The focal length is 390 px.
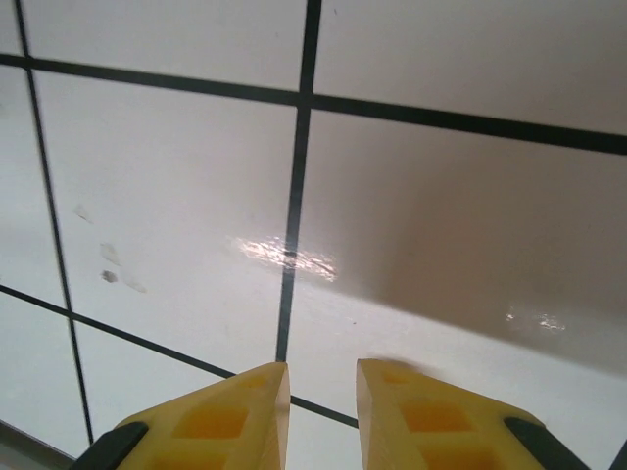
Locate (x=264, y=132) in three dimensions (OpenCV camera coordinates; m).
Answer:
(-0.014, -0.029, 0.106)

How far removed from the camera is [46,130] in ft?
0.443

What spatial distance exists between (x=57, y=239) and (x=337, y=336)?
0.388 ft

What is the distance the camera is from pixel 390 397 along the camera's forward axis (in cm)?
7.0

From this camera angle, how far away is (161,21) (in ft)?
0.347

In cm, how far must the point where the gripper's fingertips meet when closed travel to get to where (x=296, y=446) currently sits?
6.8

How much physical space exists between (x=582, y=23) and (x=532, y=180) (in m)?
0.031

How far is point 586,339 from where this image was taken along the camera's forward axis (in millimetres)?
95

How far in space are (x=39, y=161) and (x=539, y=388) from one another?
0.592 feet

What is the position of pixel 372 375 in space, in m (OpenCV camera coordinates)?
(0.012, 0.028, 0.080)

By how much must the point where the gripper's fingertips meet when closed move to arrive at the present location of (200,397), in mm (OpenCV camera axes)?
(-23, -5, -21)

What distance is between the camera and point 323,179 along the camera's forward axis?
4.13 inches

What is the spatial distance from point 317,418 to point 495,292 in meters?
0.077

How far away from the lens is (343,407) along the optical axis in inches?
5.12

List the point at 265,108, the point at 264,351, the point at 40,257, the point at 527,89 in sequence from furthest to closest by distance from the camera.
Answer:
1. the point at 40,257
2. the point at 264,351
3. the point at 265,108
4. the point at 527,89

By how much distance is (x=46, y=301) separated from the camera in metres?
0.170

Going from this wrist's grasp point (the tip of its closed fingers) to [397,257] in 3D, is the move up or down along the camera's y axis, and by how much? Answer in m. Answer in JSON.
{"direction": "up", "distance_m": 0.030}

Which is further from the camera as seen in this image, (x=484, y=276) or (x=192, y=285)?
(x=192, y=285)

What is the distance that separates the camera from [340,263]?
0.367 feet

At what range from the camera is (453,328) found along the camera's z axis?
0.106 m

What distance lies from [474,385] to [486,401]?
0.047m

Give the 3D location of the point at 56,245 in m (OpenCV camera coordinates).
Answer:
(-0.103, 0.002, 0.154)

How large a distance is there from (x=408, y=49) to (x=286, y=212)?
0.052 meters

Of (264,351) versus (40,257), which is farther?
(40,257)

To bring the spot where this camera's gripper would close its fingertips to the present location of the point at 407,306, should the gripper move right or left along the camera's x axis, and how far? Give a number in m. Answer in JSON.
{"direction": "right", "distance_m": 0.024}

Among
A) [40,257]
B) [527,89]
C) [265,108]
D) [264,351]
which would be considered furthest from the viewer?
[40,257]

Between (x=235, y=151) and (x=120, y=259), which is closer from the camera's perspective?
(x=235, y=151)
